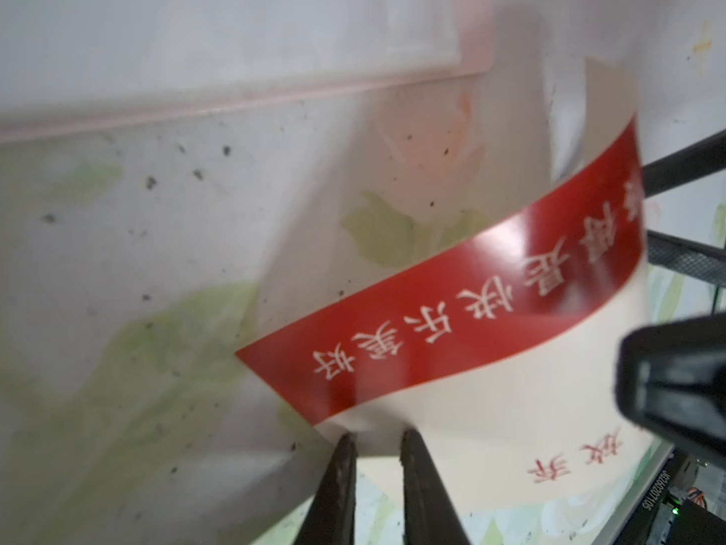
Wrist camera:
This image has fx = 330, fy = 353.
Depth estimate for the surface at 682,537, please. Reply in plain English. Measured from the camera, the surface at 682,537 is 0.258 m away.
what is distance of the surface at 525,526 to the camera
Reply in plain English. The camera sees the surface at 525,526 at a depth of 0.170 m.
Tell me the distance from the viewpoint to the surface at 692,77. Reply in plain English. The surface at 692,77 is at a depth of 0.169 m.
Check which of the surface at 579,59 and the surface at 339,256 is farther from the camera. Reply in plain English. Comparing the surface at 579,59 with the surface at 339,256, the object at greater depth is the surface at 579,59.
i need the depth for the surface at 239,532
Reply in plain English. From the look of it, the surface at 239,532 is 0.088 m from the camera.
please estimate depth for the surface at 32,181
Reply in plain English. From the viewpoint of this photo, the surface at 32,181 is 0.055 m away.
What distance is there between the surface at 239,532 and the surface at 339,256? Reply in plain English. The direct distance between the surface at 239,532 and the surface at 339,256 works out to 0.069 m.
